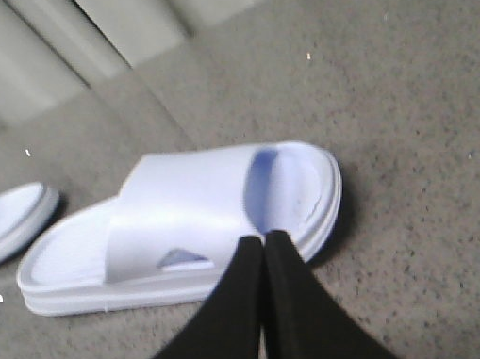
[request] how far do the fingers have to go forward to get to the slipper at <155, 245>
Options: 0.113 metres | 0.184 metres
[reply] 0.113 metres
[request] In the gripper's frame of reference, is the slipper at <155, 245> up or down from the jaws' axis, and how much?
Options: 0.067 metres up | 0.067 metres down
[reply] 0.067 metres down
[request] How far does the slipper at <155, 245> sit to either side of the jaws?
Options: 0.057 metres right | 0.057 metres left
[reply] 0.057 metres left
